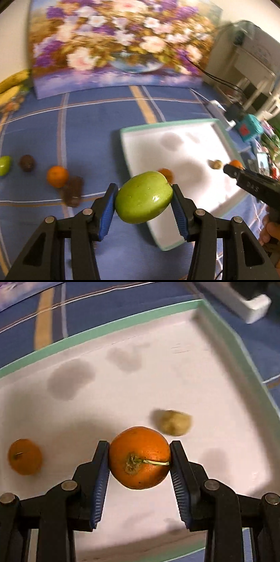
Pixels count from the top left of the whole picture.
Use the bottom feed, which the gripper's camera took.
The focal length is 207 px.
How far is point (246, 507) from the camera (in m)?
0.066
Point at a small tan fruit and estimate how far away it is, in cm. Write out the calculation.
Pixel: (174, 422)
Opposite edges: (159, 419), (190, 427)
Span in pixels = sqrt((190 - 159)**2 + (427 - 419)**2) = 32 px
Real span ~ 2.8 cm
Distance = focal length * real span / span in pixels = 207 * 2.8 / 32 = 18.1 cm
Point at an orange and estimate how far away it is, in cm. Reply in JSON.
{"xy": [140, 458], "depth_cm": 9.7}
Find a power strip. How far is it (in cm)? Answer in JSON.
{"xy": [233, 294], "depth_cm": 23.8}
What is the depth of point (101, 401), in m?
0.211
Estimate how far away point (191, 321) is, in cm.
24.2
